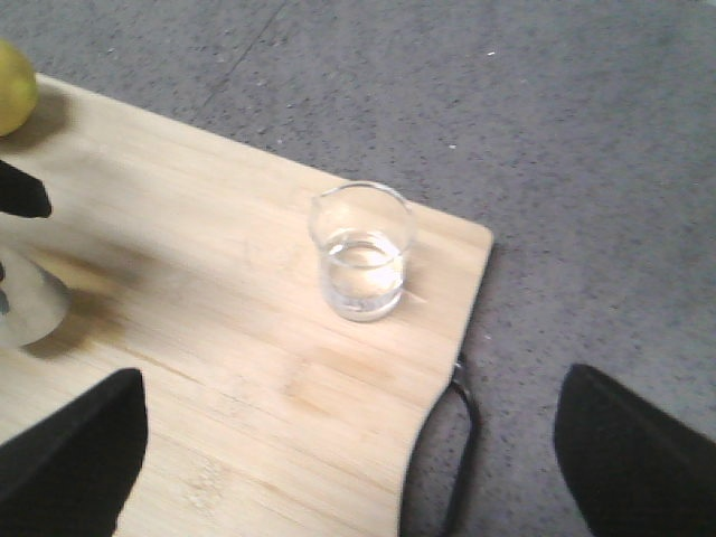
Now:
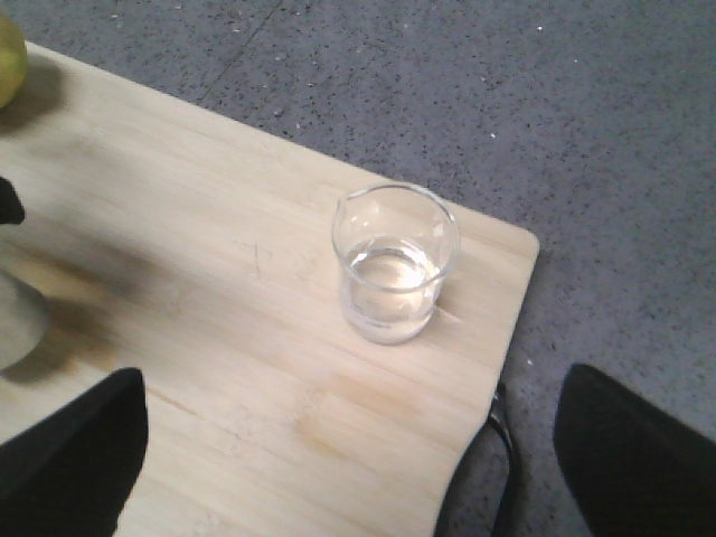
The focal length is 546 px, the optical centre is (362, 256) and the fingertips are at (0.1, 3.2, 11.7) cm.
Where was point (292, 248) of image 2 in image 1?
[278, 244]
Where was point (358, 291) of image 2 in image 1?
[334, 275]
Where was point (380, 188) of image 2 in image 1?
[348, 187]
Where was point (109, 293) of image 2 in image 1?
[118, 284]
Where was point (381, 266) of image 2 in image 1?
[354, 255]
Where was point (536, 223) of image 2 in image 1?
[491, 220]
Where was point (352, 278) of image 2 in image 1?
[329, 263]
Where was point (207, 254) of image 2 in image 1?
[203, 250]
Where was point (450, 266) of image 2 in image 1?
[410, 251]
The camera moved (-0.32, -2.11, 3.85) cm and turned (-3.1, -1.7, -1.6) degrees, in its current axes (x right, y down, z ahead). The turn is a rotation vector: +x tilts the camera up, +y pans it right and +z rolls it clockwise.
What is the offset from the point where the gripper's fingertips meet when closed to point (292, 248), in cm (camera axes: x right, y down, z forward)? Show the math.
Same point in image 1: (278, 244)
Lens distortion: small
Without the rotation = (278, 244) rotated by (3.1, 1.7, 1.6) degrees = (295, 212)
Disparity in y = 212 - 248 = -36 px
Pixels from centre = 212 - 256 = -44 px
Depth = (focal length × move down - pixels from centre × move ahead) / disparity = (546 × (-2.11) - (-44) × 3.85) / (-36) = (-1152.06 - (-169.4)) / (-36) = -982.66 / (-36) = 27.3 cm
Right of the camera = (x - centre x) × depth / focal length = (292 - 362) × 27.3 / 546 = -3.5 cm
Down from the camera = (y - centre y) × depth / focal length = (248 - 256) × 27.3 / 546 = -0.4 cm
From the fingertips = (right, down, depth) - fingertips = (-3.5, -0.4, 27.3) - (0.1, 3.2, 11.7) = (-3.6, -3.6, 15.6) cm
Between the fingers? no
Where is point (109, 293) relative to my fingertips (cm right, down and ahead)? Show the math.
Same point in image 1: (118, 284)
Lens distortion: small
Without the rotation = (118, 284) rotated by (3.1, 1.7, 1.6) degrees = (137, 248)
Disparity in y = 248 - 293 = -45 px
Pixels from centre = 248 - 256 = -8 px
Depth = (focal length × move down - pixels from centre × move ahead) / disparity = (546 × (-2.11) - (-8) × 3.85) / (-45) = (-1152.06 - (-30.8)) / (-45) = -1121.26 / (-45) = 24.9 cm
Right of the camera = (x - centre x) × depth / focal length = (109 - 362) × 24.9 / 546 = -11.5 cm
Down from the camera = (y - centre y) × depth / focal length = (293 - 256) × 24.9 / 546 = 1.7 cm
From the fingertips = (right, down, depth) - fingertips = (-11.5, 1.7, 24.9) - (0.1, 3.2, 11.7) = (-11.6, -1.5, 13.2) cm
Between the fingers? no
